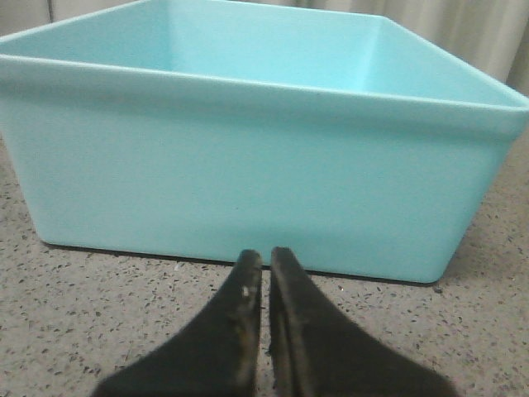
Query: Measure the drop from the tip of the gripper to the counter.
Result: The drop is 3 inches.
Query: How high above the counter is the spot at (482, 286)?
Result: It's 0 inches up.
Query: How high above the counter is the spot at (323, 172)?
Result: It's 3 inches up.
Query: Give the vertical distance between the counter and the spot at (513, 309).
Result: Its height is 0 inches.
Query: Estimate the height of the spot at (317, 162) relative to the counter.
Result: It's 3 inches up.
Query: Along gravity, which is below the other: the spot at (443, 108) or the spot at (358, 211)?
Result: It's the spot at (358, 211).
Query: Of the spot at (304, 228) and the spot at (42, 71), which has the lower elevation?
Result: The spot at (304, 228) is lower.
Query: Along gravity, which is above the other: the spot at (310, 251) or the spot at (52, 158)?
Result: It's the spot at (52, 158).
